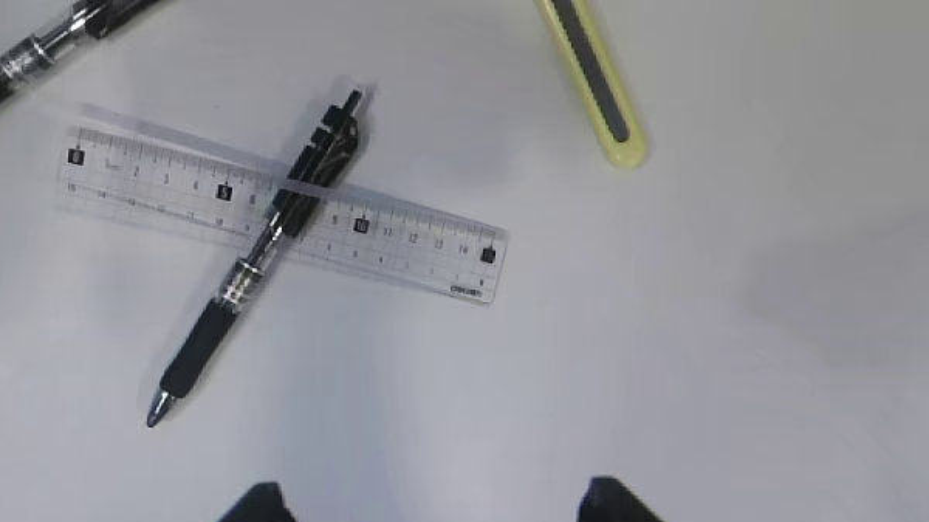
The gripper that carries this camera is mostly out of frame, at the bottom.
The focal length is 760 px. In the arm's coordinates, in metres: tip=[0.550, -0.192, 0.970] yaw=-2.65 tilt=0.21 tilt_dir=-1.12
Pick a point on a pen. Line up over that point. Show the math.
Pen: pixel (95, 27)
Going straight down, the gripper lands at: (417, 309)
Gap right in the image ≈ -0.113 m
Gap up in the image ≈ 0.101 m
Image right, in the arm's axes = (cos(yaw), sin(yaw)) = (cos(-2.65), sin(-2.65)) = (-0.882, -0.472)
Image up, in the arm's axes = (-sin(yaw), cos(yaw)) = (0.472, -0.882)
Move = gap right × image right + gap up × image up = -0.113 × (-0.882, -0.472) + 0.101 × (0.472, -0.882) = (0.147, -0.036) m
Goal = tip + move = (0.550, -0.192) + (0.147, -0.036) = (0.697, -0.228) m
Length of the move = √(0.147² + (-0.036)²) = 0.151 m
Lined up before the move (within 0.02 m)? 0.151 ≥ 0.02, so no
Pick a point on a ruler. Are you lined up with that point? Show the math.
Ruler: pixel (132, 178)
Going straight down, the gripper lands at: (417, 309)
Gap right in the image ≈ -0.100 m
Gap up in the image ≈ 0.049 m
Image right, in the arm's axes = (cos(yaw), sin(yaw)) = (cos(-2.65), sin(-2.65)) = (-0.882, -0.472)
Image up, in the arm's axes = (-sin(yaw), cos(yaw)) = (0.472, -0.882)
Move = gap right × image right + gap up × image up = -0.100 × (-0.882, -0.472) + 0.049 × (0.472, -0.882) = (0.111, 0.004) m
Goal = tip + move = (0.550, -0.192) + (0.111, 0.004) = (0.661, -0.188) m
Length of the move = √(0.111² + 0.004²) = 0.111 m
Lined up (within 0.02 m)? 0.111 ≥ 0.02, so no
